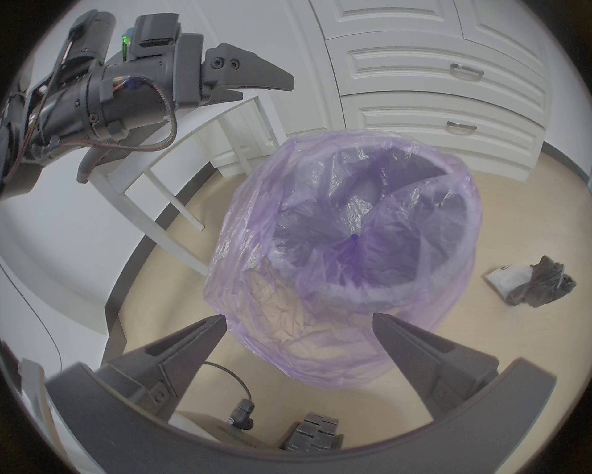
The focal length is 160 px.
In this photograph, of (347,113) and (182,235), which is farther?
(182,235)

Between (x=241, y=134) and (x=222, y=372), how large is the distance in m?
0.88

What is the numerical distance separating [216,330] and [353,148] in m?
0.25

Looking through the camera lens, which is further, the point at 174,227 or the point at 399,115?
the point at 174,227

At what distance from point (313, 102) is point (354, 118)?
15.2cm

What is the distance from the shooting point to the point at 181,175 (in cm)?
88.3

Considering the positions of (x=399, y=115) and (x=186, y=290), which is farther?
(x=186, y=290)

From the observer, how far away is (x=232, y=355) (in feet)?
1.03

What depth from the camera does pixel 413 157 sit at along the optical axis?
16.7cm

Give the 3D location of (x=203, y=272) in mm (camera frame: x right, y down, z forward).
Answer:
(-233, 86, 363)

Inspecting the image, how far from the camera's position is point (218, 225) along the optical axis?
0.65 meters

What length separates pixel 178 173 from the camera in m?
0.87

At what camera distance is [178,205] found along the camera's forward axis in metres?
0.55

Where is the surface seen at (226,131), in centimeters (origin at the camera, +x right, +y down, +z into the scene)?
(-27.1, -41.2, 52.0)

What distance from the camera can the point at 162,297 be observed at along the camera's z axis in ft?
1.68

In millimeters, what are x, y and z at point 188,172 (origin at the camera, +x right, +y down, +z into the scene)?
(-737, -444, 920)

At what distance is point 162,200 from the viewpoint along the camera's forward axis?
0.81m

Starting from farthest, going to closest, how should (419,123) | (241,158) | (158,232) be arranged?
(241,158) → (419,123) → (158,232)

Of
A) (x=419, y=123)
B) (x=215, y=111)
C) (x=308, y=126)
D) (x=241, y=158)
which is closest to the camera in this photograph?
(x=215, y=111)

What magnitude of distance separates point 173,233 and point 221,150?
1.784 ft

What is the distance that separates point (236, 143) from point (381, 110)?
0.56m

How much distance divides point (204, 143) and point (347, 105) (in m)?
0.78

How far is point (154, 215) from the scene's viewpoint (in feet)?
2.58
